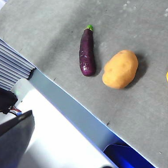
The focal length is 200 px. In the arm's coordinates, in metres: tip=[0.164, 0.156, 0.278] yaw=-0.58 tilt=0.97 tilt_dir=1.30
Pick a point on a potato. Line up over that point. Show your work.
Potato: at (121, 68)
Going straight down, the gripper lands at: (164, 164)
Offset right in the picture ≈ -0.051 m
Offset up in the picture ≈ 0.173 m
Picture right, in the arm's axes = (cos(yaw), sin(yaw)) = (cos(-0.58), sin(-0.58)) = (0.836, -0.548)
Picture up, in the arm's axes = (-sin(yaw), cos(yaw)) = (0.548, 0.836)
Move = offset right × picture right + offset up × picture up = -0.051 × (0.836, -0.548) + 0.173 × (0.548, 0.836) = (0.052, 0.173) m
New position = tip + move = (0.164, 0.156) + (0.052, 0.173) = (0.216, 0.329) m
Length of the move = √(0.052² + 0.173²) = 0.181 m
Lined up already (within 0.02 m)? 0.181 ≥ 0.02, so no
